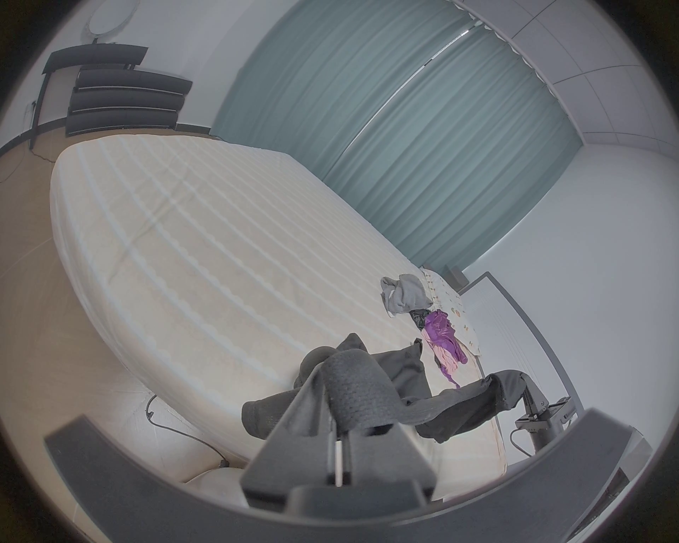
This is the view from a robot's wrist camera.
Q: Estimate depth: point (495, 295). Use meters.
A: 1.144 m
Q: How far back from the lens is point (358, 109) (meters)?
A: 1.271 m
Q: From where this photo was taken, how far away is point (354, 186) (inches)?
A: 63.4 in
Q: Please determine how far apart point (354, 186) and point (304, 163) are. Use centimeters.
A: 54.6 cm
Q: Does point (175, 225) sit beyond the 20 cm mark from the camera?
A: Yes
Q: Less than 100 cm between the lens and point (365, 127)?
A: No
